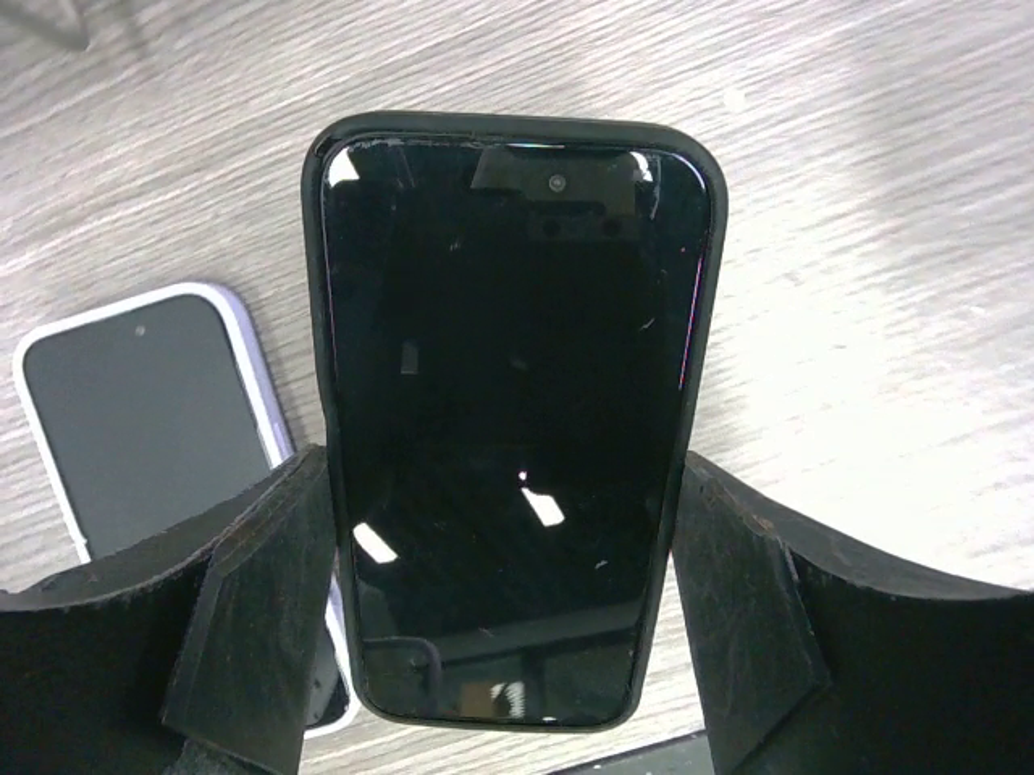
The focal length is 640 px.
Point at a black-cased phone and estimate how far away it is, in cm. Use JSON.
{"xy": [514, 270], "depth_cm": 12.0}
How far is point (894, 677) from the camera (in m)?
0.060
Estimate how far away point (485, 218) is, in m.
0.116
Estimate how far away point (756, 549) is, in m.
0.093
